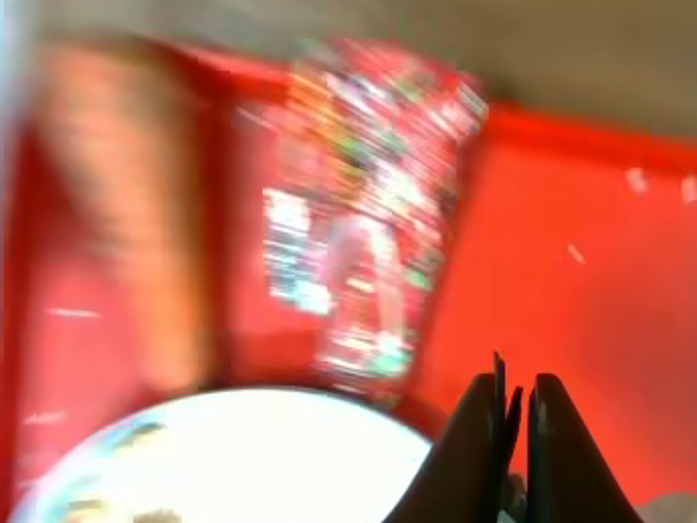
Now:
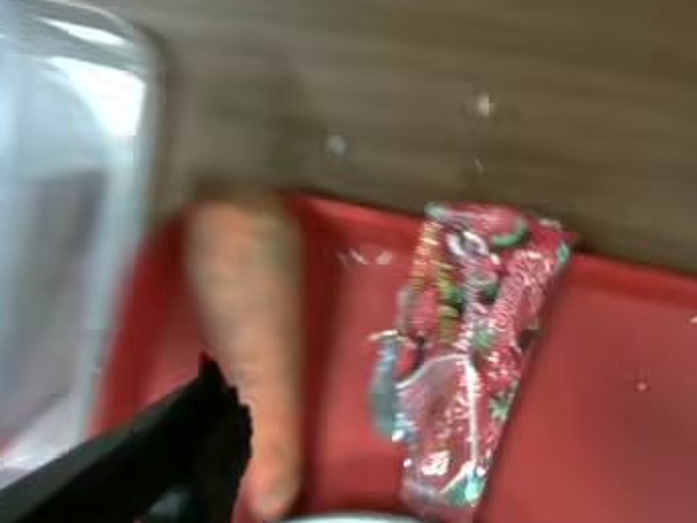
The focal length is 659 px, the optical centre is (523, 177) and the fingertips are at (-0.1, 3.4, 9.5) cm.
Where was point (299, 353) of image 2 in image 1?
[193, 218]
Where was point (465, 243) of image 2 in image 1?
[363, 92]
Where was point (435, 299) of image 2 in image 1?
[335, 157]
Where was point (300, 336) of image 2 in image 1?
[192, 200]
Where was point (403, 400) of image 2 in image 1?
[310, 269]
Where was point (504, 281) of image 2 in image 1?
[409, 135]
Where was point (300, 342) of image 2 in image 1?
[193, 207]
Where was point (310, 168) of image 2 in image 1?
[195, 20]
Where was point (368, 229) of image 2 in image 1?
[259, 83]
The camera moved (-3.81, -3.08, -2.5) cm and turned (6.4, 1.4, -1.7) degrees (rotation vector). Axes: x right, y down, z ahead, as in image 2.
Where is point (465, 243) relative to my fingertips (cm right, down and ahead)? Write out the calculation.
Match in image 1: (363, 92)
Lens distortion: small
Without the rotation = (363, 92) rotated by (-6.4, -1.4, 1.7) degrees = (349, 161)
Parallax in x = 349 - 465 = -116 px
Pixels from centre = 349 - 523 = -174 px
Depth = (focal length * move right - pixels from centre * move ahead) / parallax = (659 * (-3.81) - (-174) * (-2.5)) / (-116) = (-2510.79 - 435) / (-116) = -2945.79 / (-116) = 25.4 cm
Right of the camera = (x - centre x) * depth / focal length = (465 - 523) * 25.4 / 659 = -2.2 cm
Down from the camera = (y - centre y) * depth / focal length = (243 - 177) * 25.4 / 659 = 2.5 cm
From the fingertips = (right, down, depth) - fingertips = (-2.2, 2.5, 25.4) - (-0.1, 3.4, 9.5) = (-2.1, -0.9, 15.9) cm
Is that point where the fingertips would close? no
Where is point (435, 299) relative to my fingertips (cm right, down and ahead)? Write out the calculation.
Match in image 1: (335, 157)
Lens distortion: small
Without the rotation = (335, 157) rotated by (-6.4, -1.4, 1.7) degrees = (317, 225)
Parallax in x = 317 - 435 = -118 px
Pixels from centre = 317 - 523 = -206 px
Depth = (focal length * move right - pixels from centre * move ahead) / parallax = (659 * (-3.81) - (-206) * (-2.5)) / (-118) = (-2510.79 - 515) / (-118) = -3025.79 / (-118) = 25.6 cm
Right of the camera = (x - centre x) * depth / focal length = (435 - 523) * 25.6 / 659 = -3.4 cm
Down from the camera = (y - centre y) * depth / focal length = (299 - 177) * 25.6 / 659 = 4.7 cm
From the fingertips = (right, down, depth) - fingertips = (-3.4, 4.7, 25.6) - (-0.1, 3.4, 9.5) = (-3.3, 1.3, 16.1) cm
Is that point where the fingertips would close? no
